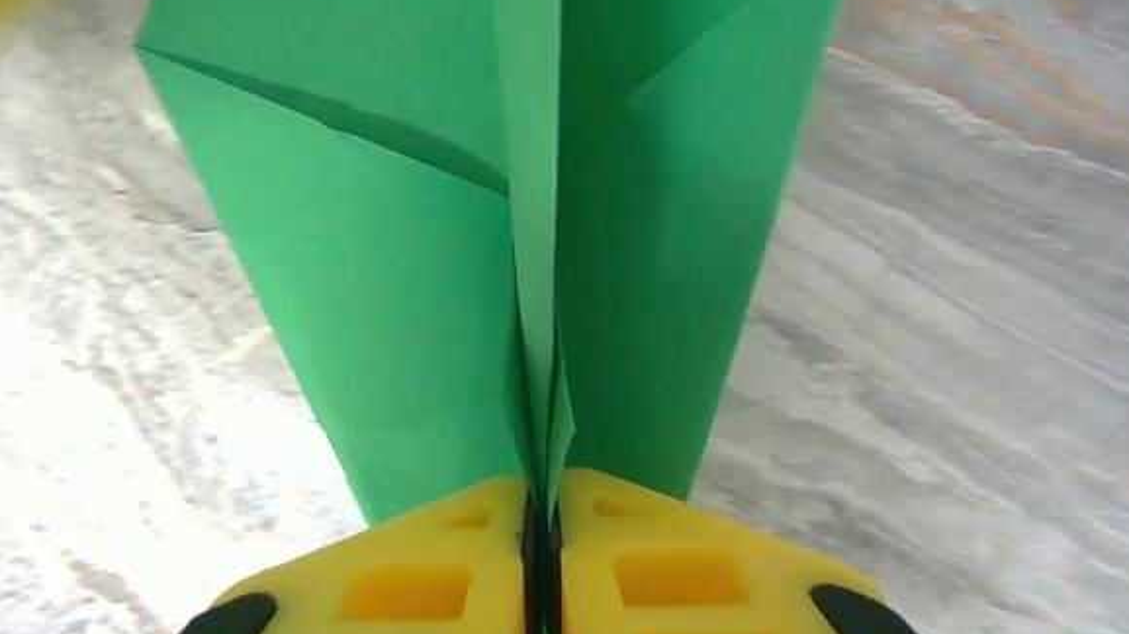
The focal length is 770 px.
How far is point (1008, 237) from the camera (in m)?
0.101
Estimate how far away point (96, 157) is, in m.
0.118
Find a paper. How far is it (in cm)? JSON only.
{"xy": [488, 22], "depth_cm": 10.6}
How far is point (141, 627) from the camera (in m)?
0.122
